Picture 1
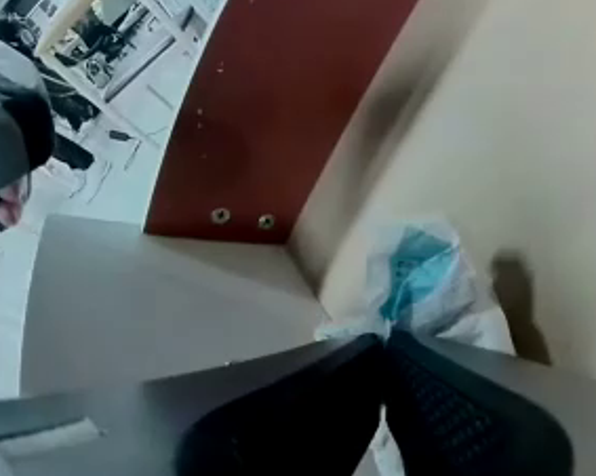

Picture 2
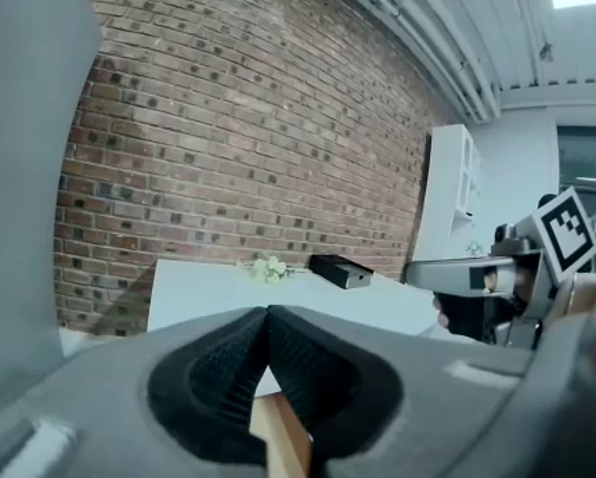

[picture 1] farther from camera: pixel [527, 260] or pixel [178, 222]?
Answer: pixel [178, 222]
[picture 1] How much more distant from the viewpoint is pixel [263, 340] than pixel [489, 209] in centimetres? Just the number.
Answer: 5.2
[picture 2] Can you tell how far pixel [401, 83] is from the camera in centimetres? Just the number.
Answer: 127.0
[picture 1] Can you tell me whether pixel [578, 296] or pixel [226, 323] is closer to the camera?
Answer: pixel [578, 296]
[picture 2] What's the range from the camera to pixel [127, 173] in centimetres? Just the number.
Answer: 55.9
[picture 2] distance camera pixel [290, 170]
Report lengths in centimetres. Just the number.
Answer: 91.7
